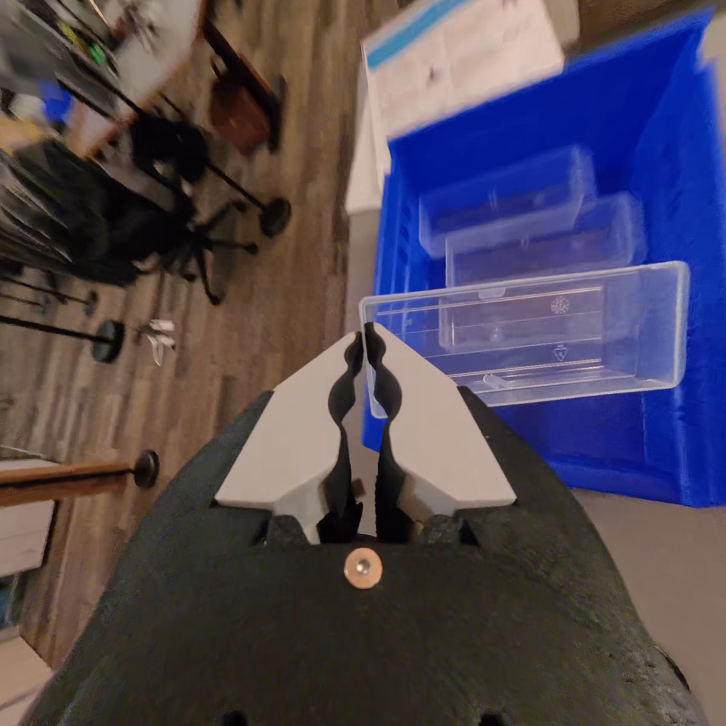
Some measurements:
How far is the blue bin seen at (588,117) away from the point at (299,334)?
I get 144.8cm.
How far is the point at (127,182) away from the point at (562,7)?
I get 200.4cm.
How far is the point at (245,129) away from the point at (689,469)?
I get 257.1cm.
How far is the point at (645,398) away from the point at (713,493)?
I get 9.0cm.
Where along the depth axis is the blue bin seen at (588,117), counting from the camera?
It's 24.3cm away.
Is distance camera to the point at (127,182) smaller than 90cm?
No.
